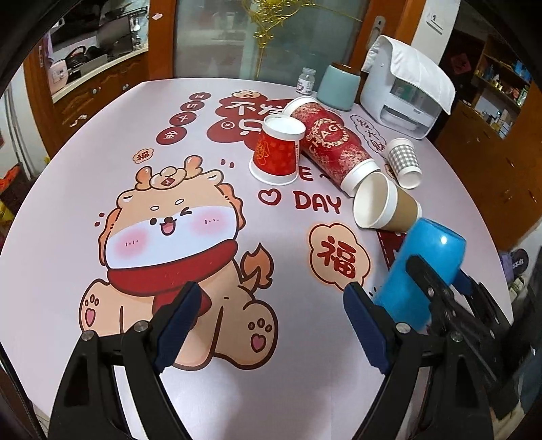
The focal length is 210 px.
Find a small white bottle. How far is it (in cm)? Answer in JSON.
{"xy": [305, 81], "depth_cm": 50.3}
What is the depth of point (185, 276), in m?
0.19
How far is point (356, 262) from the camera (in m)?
0.23
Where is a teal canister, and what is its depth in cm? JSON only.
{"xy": [339, 84], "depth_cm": 45.1}
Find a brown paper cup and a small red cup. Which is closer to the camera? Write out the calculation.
Brown paper cup: pixel (382, 205), depth ~ 21.7 cm
Small red cup: pixel (273, 164), depth ~ 25.5 cm
Compare the depths: 21.7 < 25.5
Closer to the camera: brown paper cup
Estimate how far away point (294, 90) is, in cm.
55.6
